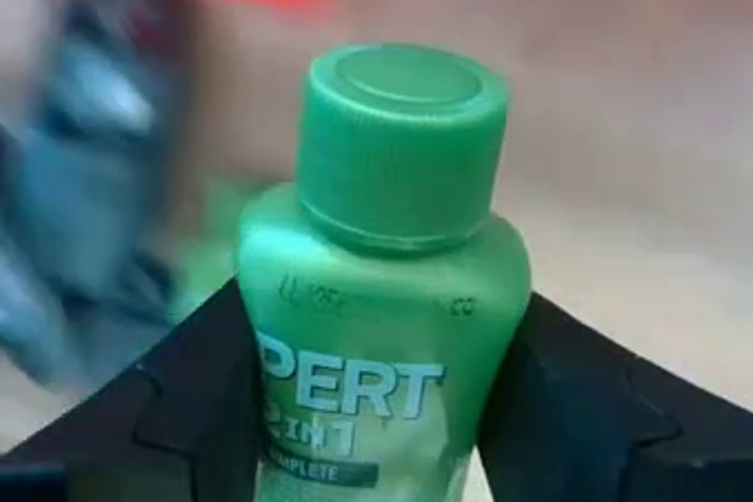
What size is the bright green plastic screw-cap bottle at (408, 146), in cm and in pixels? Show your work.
True size ≈ 2.2 cm
Opposite edges: (300, 136), (498, 156)
Size in pixels = √((498 - 300)² + (156 - 136)²) = 199 px
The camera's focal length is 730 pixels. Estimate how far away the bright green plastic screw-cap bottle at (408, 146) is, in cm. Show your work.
Depth = focal length · true size / size in pixels = 730 · 2.2 / 199 = 8.1 cm
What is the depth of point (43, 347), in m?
0.24
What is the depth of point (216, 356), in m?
0.08
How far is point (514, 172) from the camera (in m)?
0.21
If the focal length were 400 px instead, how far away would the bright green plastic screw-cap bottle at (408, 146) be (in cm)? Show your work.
Depth = focal length · true size / size in pixels = 400 · 2.2 / 199 = 4.4 cm
